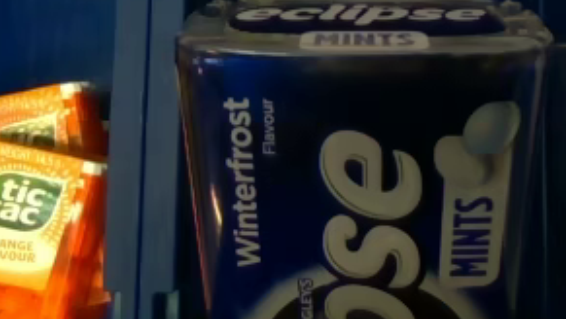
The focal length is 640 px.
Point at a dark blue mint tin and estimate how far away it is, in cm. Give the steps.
Location: (370, 216)
Edge pixels: (197, 221), (518, 221)
Span in pixels = 518 - 197 = 321 px
Physical span ≈ 3.6 cm
Distance = focal length · physical span / span in pixels = 640 · 3.6 / 321 = 7.2 cm
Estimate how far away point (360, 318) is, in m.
0.071
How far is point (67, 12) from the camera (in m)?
0.203
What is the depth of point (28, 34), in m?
0.202
